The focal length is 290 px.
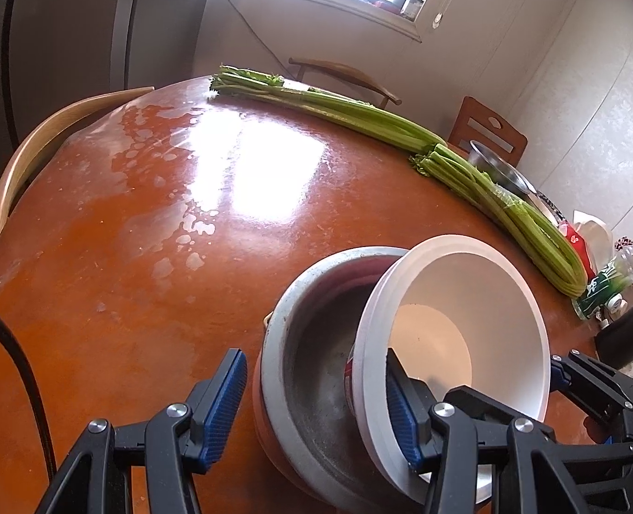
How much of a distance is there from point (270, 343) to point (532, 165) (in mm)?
1445

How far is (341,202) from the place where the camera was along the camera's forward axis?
11.43 inches

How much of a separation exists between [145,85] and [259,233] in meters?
0.82

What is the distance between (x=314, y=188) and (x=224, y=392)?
240 mm

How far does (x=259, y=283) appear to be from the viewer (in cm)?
19.6

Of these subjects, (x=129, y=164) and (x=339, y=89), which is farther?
(x=339, y=89)

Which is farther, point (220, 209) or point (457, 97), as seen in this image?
point (457, 97)

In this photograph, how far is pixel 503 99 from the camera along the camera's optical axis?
1086 mm

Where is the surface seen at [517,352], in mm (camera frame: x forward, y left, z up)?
(112, -103, -46)

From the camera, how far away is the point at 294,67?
1.04 m

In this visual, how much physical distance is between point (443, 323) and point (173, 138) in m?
0.32

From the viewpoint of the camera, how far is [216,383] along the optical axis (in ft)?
0.28

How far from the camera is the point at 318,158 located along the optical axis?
337 mm

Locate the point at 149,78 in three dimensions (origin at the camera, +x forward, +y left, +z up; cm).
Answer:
(64.7, 51.3, 57.4)

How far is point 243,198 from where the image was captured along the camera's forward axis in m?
0.25

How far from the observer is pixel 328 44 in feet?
3.15

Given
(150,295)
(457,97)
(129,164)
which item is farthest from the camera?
(457,97)

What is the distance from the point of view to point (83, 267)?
0.15m

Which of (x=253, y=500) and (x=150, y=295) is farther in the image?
(x=150, y=295)

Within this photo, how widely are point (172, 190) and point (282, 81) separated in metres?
0.29

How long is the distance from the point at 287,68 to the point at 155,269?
47.06 inches

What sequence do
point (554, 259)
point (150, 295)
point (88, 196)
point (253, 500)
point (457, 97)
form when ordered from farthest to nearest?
point (457, 97), point (554, 259), point (88, 196), point (150, 295), point (253, 500)

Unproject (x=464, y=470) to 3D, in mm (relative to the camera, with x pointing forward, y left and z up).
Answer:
(46, -36, -49)
